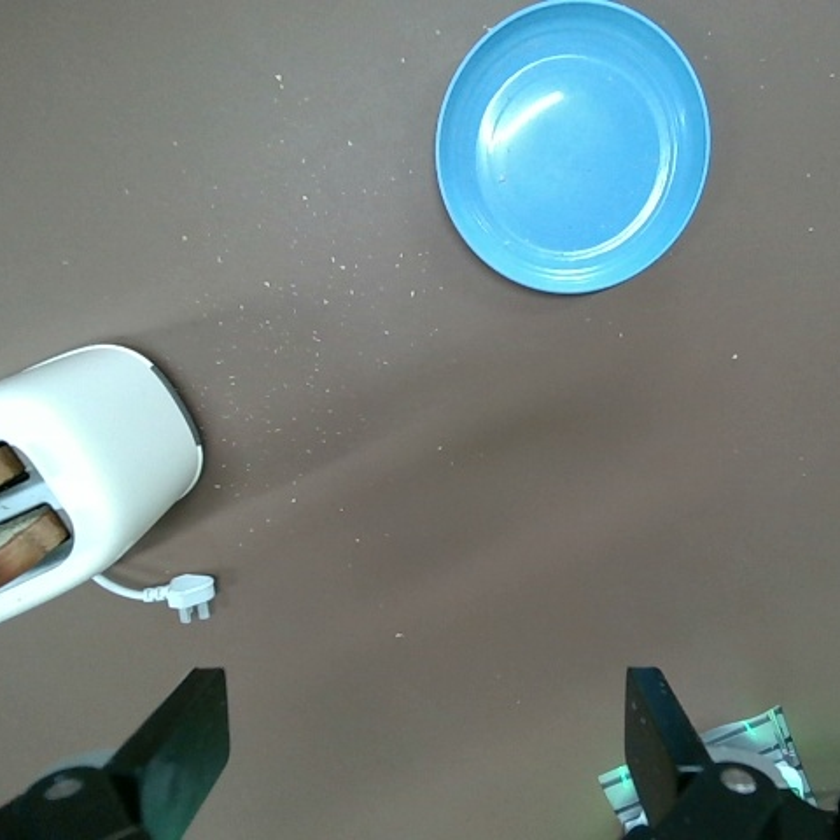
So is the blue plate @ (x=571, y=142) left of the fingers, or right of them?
right
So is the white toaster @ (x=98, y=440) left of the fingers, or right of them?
left
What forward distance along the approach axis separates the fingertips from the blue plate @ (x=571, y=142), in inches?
about 14.1 inches
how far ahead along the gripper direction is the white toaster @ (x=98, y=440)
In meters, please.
about 0.242 meters
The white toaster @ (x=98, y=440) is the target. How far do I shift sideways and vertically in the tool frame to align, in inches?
left: 8.4 inches and up: 1.3 inches
